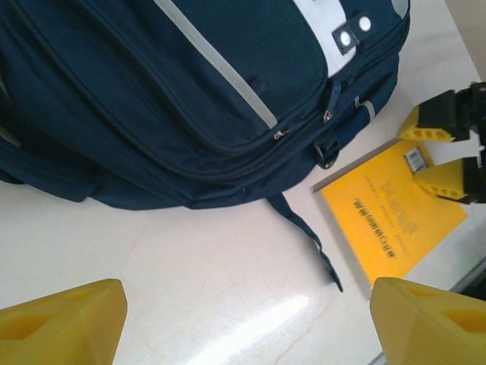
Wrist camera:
If this photo were flipped top-to-bottom, which side of the book seen at column 392, row 222 would the strap seen at column 277, row 201 be on: right or left?
A: left
B: right
A
If a box is put right beside the book seen at column 392, row 222 on its right-hand side in the picture, is it horizontally closer to the strap seen at column 277, row 201 than the book seen at column 392, row 222 is?
A: yes
B: no
B
